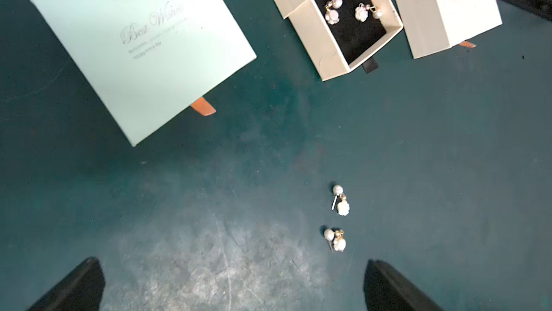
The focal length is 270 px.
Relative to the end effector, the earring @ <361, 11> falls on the right.
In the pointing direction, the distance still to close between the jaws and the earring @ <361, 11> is 178 millimeters.
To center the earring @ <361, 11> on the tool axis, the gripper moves 104 millimeters right and 65 millimeters up.
